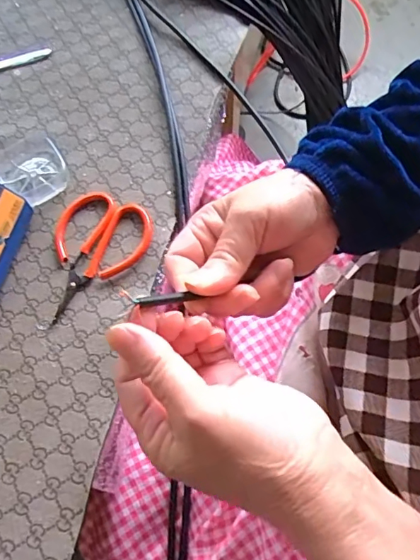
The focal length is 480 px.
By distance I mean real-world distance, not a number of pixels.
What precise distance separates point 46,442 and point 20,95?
32.5 centimetres

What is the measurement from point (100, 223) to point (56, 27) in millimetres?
238

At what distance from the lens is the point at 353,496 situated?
0.21 m

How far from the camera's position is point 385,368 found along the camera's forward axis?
0.31 m

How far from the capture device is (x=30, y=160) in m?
0.42

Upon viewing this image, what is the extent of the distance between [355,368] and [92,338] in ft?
0.62

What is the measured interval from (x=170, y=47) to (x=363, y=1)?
1.08 m

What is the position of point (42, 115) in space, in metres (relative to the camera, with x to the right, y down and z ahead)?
(-0.162, -0.159, 0.441)

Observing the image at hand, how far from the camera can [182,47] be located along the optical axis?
0.47m

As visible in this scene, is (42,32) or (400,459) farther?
(42,32)

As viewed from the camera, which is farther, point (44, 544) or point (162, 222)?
point (162, 222)

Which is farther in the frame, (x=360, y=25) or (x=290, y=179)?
(x=360, y=25)

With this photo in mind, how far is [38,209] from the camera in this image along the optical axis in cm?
40.7

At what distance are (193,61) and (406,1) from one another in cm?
114.6

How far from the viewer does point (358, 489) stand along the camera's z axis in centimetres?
21.6

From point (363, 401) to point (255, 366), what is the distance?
3.87 inches

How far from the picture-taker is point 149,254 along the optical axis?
393 millimetres

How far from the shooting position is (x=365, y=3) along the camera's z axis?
130.2 centimetres

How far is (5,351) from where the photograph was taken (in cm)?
36.2

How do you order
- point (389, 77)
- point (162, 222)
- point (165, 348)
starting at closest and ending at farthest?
1. point (165, 348)
2. point (162, 222)
3. point (389, 77)

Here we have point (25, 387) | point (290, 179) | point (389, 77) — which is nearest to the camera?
point (290, 179)

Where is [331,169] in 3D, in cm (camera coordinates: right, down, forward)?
(7.0, -6.5, 28.2)

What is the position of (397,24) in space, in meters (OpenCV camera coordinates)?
(0.506, -0.695, 1.303)
